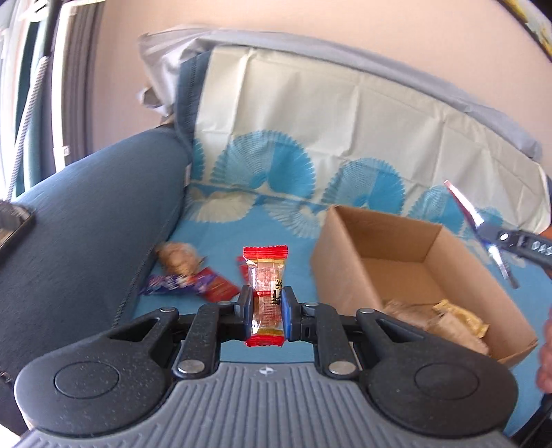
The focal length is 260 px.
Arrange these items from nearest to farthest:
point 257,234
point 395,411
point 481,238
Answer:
point 395,411 < point 481,238 < point 257,234

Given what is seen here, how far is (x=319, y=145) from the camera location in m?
0.631

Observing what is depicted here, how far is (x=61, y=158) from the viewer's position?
1.692ft

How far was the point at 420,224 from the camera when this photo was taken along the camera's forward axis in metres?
0.456

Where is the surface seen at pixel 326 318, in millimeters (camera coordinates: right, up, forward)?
(21, -33, 89)

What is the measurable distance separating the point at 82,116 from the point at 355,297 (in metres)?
0.976

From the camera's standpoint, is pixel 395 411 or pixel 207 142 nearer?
pixel 395 411

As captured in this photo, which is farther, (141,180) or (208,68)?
(208,68)

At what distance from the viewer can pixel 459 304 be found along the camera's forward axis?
0.375 metres

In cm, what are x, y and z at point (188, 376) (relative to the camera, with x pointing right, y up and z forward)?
(-2.1, -3.8, 5.6)

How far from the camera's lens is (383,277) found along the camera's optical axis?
0.448 metres

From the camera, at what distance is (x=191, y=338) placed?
7.3 cm

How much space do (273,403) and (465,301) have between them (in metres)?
0.492

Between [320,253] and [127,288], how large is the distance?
1.027 ft

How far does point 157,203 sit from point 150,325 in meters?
0.356

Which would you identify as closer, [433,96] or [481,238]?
[481,238]

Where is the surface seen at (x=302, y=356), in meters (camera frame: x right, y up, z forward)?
(0.045, -0.167, 0.309)

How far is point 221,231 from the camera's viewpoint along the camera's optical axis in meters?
0.529

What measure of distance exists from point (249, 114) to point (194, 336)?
1.976 feet

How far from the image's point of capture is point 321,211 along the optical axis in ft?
2.203

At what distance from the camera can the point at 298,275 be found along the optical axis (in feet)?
1.491

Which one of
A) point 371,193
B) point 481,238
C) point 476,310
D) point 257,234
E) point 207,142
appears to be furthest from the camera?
point 371,193

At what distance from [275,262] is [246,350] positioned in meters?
0.199
